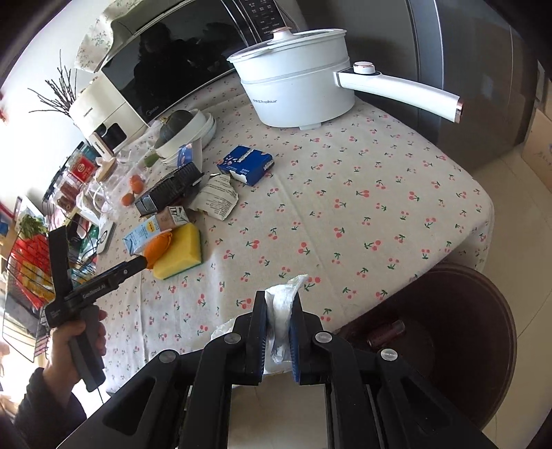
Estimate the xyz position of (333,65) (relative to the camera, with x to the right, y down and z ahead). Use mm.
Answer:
(92, -293, 250)

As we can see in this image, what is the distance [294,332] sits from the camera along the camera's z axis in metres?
0.08

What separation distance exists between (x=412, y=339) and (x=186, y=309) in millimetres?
473

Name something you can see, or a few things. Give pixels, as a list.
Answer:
- crumpled white tissue [283, 304]
- dark brown bin [483, 338]

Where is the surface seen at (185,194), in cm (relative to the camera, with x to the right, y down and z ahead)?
(-17.1, -8.9, 36.2)

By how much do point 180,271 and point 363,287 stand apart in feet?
0.84

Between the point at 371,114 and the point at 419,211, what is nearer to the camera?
the point at 419,211

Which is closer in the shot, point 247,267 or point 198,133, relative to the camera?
point 247,267

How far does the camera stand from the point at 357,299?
18.9cm

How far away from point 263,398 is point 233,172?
52.7cm

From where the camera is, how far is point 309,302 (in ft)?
0.67

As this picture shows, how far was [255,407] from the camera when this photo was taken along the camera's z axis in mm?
434

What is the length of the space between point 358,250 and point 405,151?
18.9 centimetres

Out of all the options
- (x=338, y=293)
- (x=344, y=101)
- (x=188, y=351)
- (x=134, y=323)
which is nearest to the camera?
(x=338, y=293)

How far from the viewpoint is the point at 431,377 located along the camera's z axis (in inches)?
12.20

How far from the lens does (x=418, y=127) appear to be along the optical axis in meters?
0.37

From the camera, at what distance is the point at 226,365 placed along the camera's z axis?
62 mm

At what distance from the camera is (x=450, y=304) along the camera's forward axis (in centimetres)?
24.2
